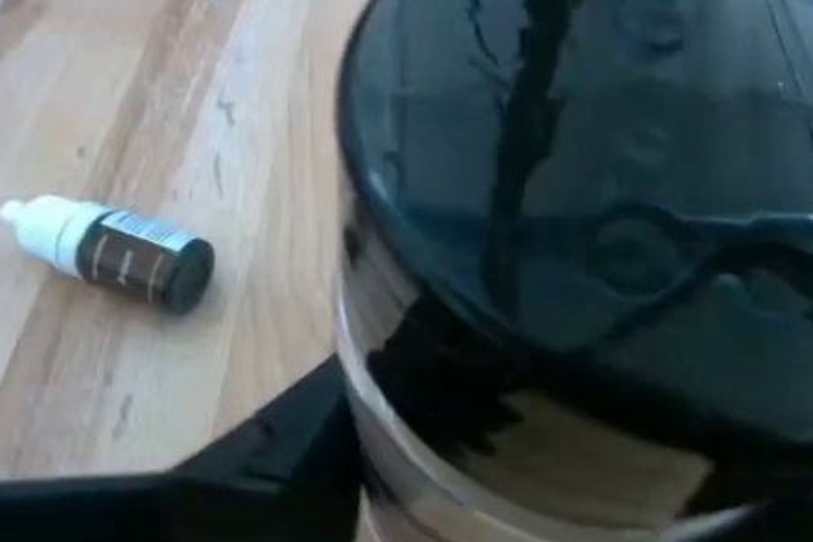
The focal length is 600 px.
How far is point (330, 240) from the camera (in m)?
0.160
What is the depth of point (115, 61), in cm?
18.4
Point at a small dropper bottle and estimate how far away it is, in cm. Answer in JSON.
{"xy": [109, 246], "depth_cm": 12.9}
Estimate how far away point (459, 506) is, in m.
0.078
